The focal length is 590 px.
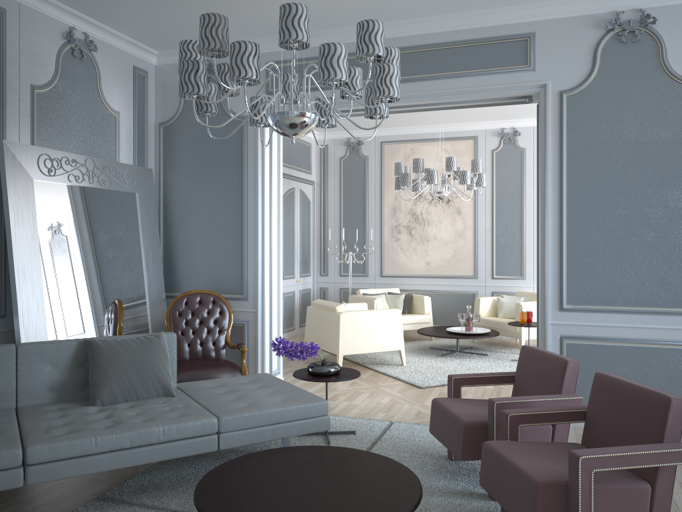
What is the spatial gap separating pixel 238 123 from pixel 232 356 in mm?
1832

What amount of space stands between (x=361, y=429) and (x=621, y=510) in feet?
6.12

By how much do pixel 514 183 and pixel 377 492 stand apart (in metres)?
5.88

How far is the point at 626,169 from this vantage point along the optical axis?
3742 mm

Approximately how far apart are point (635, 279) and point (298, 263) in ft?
15.5

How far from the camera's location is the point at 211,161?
4.72 m

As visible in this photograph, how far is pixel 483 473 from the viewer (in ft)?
7.90

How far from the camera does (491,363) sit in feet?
19.1

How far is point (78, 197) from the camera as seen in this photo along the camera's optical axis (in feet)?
13.1

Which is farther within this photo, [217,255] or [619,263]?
[217,255]

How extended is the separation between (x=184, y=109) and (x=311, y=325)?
2.47m

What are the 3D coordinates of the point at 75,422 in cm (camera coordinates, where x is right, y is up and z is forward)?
(-120, -80, 267)

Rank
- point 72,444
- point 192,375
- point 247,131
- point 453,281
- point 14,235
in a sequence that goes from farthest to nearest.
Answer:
point 453,281 → point 247,131 → point 192,375 → point 14,235 → point 72,444

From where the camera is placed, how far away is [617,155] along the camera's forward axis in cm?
376

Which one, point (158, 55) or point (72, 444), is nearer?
point (72, 444)

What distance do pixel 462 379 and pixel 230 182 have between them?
2451 millimetres

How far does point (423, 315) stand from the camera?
23.4ft

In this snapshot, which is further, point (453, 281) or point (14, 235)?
point (453, 281)

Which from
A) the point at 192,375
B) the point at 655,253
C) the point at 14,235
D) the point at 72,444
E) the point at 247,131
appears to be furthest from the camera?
the point at 247,131

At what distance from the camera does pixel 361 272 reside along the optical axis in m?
8.12

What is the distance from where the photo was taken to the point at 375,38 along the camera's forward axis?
2326 millimetres

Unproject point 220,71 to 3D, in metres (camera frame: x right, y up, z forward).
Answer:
(-0.59, 0.85, 2.88)

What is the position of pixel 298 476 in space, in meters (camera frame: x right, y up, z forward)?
(-0.17, -0.93, 2.38)
